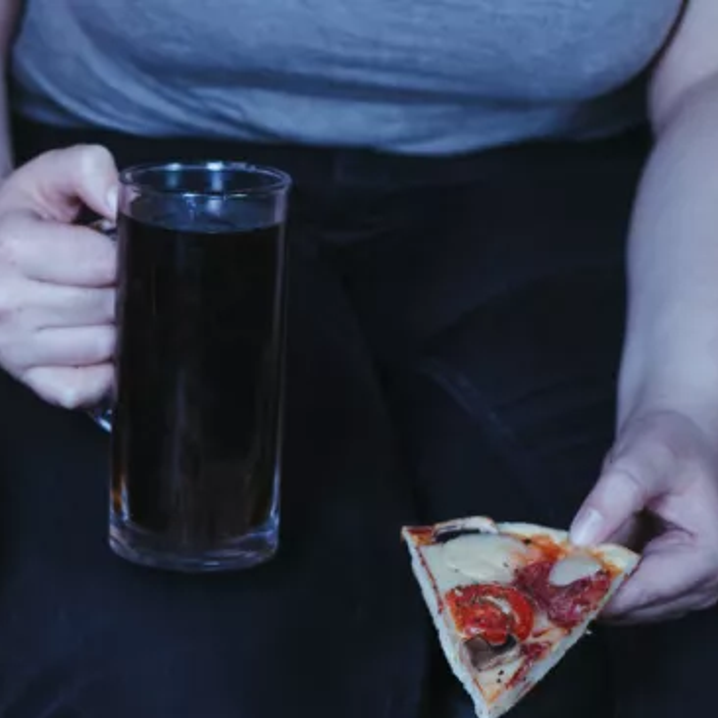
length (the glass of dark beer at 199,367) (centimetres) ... 17
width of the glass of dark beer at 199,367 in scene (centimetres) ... 7
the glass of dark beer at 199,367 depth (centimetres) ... 150
